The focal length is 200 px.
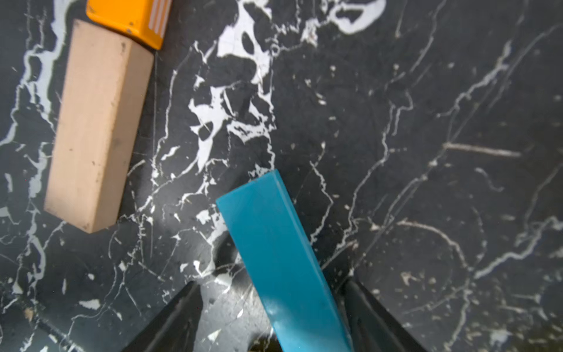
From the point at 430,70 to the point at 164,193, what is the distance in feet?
0.44

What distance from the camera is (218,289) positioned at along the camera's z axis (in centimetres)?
10.8

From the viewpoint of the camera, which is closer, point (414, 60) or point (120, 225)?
point (414, 60)

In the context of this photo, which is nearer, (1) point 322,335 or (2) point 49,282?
(1) point 322,335

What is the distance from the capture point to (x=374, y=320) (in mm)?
68

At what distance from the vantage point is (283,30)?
0.09m

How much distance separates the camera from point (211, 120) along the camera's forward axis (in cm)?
9.8

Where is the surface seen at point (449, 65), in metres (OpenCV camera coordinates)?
(0.072, -0.043, 0.081)

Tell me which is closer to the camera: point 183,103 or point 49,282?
point 183,103

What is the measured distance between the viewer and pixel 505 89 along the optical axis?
0.259ft

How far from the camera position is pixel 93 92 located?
8.9 cm

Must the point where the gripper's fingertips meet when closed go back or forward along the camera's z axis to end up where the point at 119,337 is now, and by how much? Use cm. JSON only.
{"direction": "forward", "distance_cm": 2.6}

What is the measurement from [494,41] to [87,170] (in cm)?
18.4

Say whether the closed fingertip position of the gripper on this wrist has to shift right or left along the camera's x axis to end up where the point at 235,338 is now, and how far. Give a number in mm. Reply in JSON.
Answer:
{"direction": "left", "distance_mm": 22}

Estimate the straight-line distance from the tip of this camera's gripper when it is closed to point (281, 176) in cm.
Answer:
5.2

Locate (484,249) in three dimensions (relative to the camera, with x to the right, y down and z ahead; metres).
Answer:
(0.093, 0.029, 0.086)

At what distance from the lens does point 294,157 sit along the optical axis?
9.4 centimetres

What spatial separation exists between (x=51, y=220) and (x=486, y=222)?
229 millimetres

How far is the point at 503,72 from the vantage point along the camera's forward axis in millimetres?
78

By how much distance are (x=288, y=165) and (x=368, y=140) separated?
37mm

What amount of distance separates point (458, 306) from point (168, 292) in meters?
0.15

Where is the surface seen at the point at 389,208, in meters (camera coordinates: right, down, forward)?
(0.053, 0.013, 0.090)

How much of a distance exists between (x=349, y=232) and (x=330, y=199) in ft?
0.06

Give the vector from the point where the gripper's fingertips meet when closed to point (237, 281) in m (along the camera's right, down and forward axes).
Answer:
(-0.020, 0.001, 0.010)

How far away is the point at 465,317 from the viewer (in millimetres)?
90
